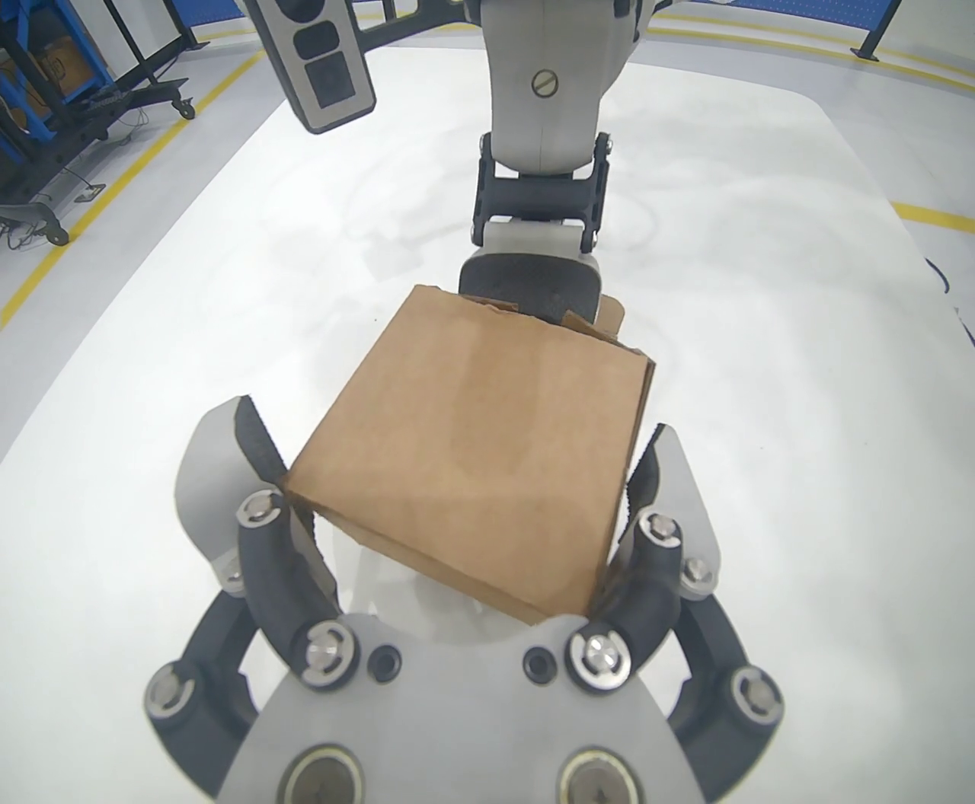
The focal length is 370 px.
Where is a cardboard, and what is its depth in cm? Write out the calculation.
Pixel: (475, 448)
Opposite edges: (363, 362), (623, 487)
Apparent span = √((623 − 363)² + (487 − 362)²) = 288 px
True span ≈ 8.1 cm
Distance = focal length × true span / apparent span = 370 × 8.1 / 288 = 10.4 cm
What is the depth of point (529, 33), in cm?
10.1
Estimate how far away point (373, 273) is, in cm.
24.3
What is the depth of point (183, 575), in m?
0.156
